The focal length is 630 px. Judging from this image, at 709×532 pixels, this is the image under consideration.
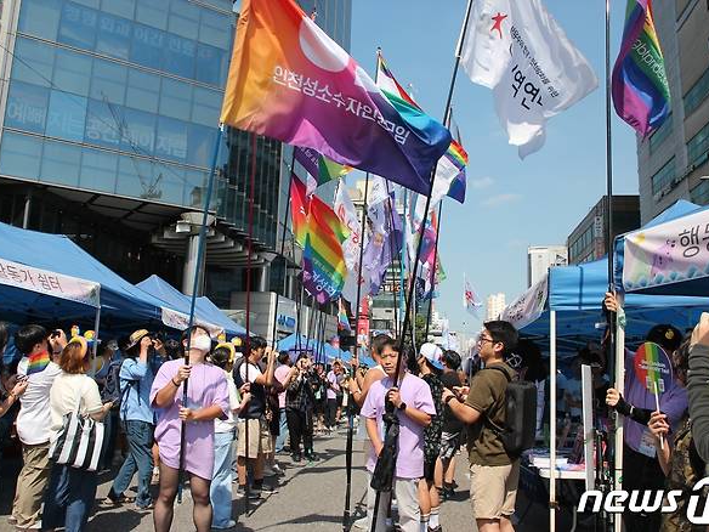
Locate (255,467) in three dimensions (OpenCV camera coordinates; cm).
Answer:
(-132, 267, 831)

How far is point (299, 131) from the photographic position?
5438mm

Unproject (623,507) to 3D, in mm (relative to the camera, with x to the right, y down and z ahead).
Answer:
(1196, 1073, 2808)

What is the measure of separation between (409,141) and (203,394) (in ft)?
9.15

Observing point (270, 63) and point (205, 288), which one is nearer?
point (270, 63)

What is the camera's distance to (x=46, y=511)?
5520 mm

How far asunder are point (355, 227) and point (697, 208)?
10677 millimetres

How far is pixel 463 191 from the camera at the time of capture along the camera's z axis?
11.9m

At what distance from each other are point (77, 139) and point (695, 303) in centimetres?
2586

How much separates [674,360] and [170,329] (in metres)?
14.3

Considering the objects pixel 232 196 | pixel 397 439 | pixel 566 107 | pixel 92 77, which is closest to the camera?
pixel 397 439

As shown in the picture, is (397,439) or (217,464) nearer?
(397,439)

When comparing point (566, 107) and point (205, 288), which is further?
point (205, 288)

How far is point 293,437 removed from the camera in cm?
1201

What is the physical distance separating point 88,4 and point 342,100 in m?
27.0

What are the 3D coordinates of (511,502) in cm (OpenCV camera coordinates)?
(123, 185, 492)

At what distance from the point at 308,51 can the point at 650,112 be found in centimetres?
306

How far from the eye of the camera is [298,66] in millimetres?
5442

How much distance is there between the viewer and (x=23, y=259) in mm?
8167

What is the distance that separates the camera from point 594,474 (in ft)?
17.4

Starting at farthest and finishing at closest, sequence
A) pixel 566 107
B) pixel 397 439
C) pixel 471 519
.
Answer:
pixel 471 519, pixel 566 107, pixel 397 439

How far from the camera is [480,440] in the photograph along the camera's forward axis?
4.82 meters

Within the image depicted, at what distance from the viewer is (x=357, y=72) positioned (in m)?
5.47
